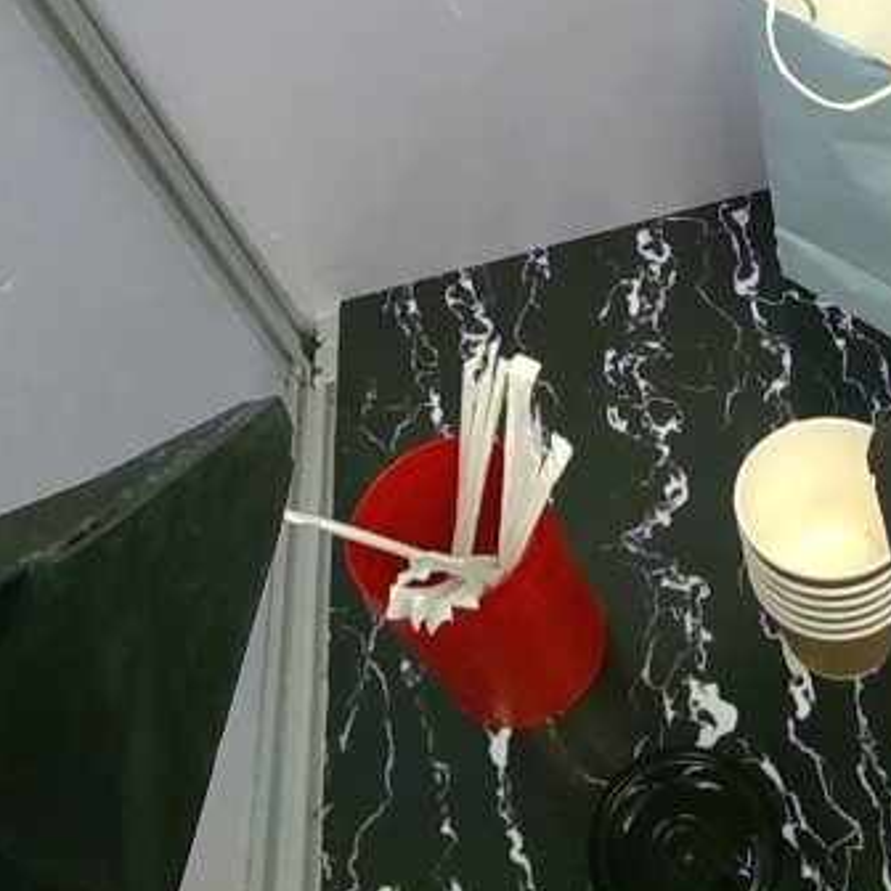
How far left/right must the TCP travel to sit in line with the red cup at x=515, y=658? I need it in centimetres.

Left 4.0 cm

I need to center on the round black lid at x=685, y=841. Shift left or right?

Right

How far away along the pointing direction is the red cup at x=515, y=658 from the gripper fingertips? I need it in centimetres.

12.8 cm

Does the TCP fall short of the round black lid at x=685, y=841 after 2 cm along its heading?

Yes

